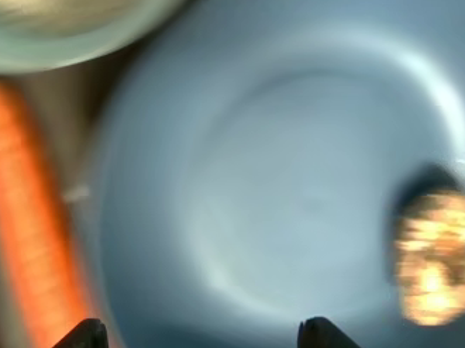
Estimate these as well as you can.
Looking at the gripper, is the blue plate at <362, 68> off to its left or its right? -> right
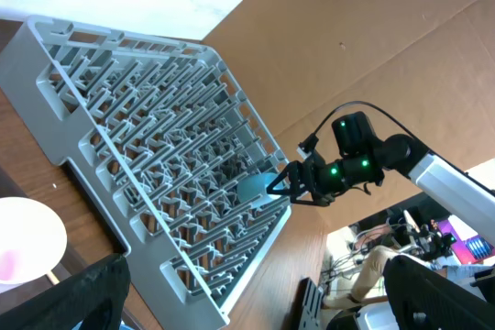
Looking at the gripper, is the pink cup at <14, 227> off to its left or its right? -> left
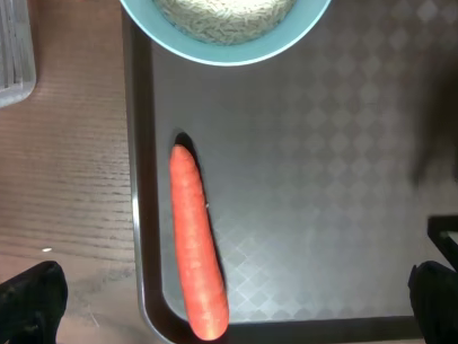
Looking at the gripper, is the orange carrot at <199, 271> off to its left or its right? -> left
